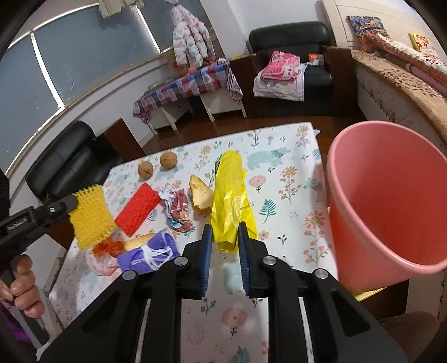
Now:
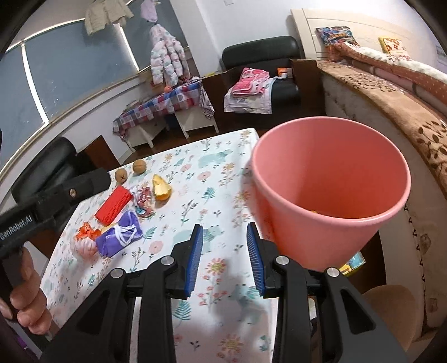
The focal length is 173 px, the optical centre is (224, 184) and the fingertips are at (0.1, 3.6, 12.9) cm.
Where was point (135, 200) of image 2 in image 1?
[168, 209]
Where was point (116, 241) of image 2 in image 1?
[145, 266]
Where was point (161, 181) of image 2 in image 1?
[201, 184]
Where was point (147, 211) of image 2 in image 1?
[185, 226]
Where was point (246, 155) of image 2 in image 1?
[310, 159]
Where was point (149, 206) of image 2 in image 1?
[188, 220]
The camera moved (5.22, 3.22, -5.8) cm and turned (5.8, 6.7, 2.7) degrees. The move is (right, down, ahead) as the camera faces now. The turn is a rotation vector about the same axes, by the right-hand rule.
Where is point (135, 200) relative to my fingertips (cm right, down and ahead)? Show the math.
Match in image 1: (168, 209)
Lens distortion: noticeable, but triangulation still works here
Without the rotation = (168, 209) rotated by (-5.8, -6.7, -2.7) degrees = (145, 232)
Parallax in y = 232 - 200 = 32 px
Pixels from centre = 232 - 184 = 48 px
Depth = (focal length × move down - pixels from centre × move ahead) / parallax = (173 × 3.22 - 48 × (-5.8)) / 32 = (557.06 - (-278.4)) / 32 = 835.46 / 32 = 26.1 cm
Right of the camera ≈ -14.8 cm
Down from the camera ≈ 2.8 cm
From the fingertips = (right, down, depth) - fingertips = (-14.8, 2.8, 26.1) - (0.1, 3.6, 12.9) = (-14.9, -0.8, 13.2) cm
Is that point where the fingertips would close? no
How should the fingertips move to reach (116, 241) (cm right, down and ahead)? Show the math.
Match in image 1: (145, 266)
Lens distortion: noticeable, but triangulation still works here
Without the rotation = (145, 266) rotated by (-5.8, -6.7, -2.7) degrees = (118, 300)
Parallax in y = 300 - 241 = 59 px
Pixels from centre = 300 - 184 = 116 px
Depth = (focal length × move down - pixels from centre × move ahead) / parallax = (173 × 3.22 - 116 × (-5.8)) / 59 = (557.06 - (-672.8)) / 59 = 1229.86 / 59 = 20.8 cm
Right of the camera ≈ -16.0 cm
Down from the camera ≈ 8.6 cm
From the fingertips = (right, down, depth) - fingertips = (-16.0, 8.6, 20.8) - (0.1, 3.6, 12.9) = (-16.1, 5.0, 7.9) cm
Is that point where the fingertips would close? no
